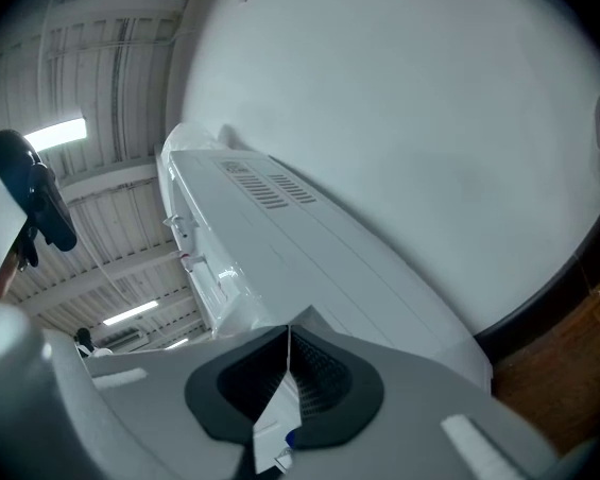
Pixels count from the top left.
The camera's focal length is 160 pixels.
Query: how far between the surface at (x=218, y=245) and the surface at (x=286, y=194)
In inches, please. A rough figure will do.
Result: It's about 7 inches.
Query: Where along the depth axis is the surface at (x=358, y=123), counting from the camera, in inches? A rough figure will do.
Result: Roughly 11 inches from the viewpoint.
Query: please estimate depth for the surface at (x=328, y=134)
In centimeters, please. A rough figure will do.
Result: Around 33 centimeters.
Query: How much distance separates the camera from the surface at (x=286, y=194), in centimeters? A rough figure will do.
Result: 30 centimeters from the camera.
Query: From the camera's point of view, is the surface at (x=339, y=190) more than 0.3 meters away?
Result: yep
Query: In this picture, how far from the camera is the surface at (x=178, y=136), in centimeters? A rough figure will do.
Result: Roughly 47 centimeters.
